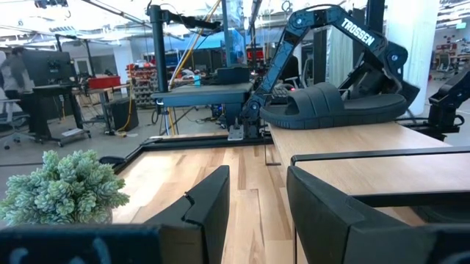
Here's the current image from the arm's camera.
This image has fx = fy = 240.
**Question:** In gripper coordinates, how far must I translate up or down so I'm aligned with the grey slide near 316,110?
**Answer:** 4.9 cm down

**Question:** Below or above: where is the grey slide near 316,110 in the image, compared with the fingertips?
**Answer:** above

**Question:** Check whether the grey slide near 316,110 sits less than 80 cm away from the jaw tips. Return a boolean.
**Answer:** true

